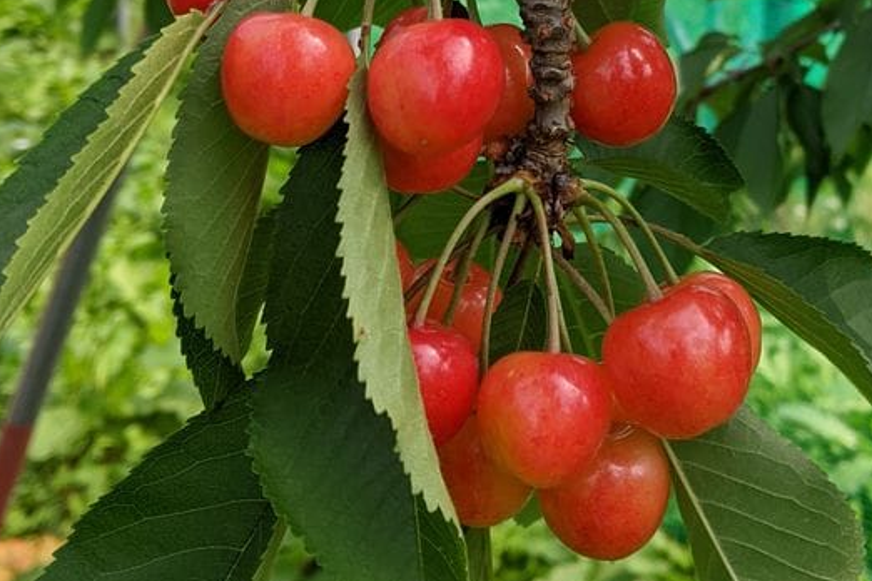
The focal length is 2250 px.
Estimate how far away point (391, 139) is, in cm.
29.6
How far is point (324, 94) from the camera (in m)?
0.296
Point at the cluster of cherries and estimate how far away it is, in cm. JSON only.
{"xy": [408, 72], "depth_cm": 29.2}
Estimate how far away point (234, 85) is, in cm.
29.6
